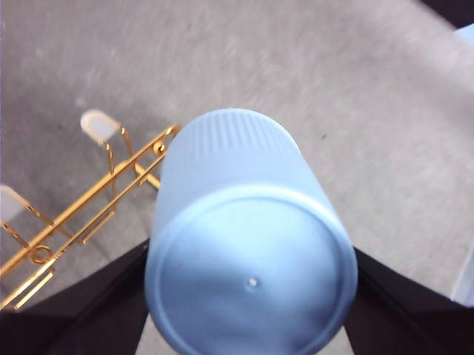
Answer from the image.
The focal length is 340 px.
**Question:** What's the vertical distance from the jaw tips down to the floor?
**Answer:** 25.5 centimeters

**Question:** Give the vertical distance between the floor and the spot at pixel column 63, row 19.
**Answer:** 0.0 centimeters

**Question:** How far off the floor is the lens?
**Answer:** 38.5 centimeters

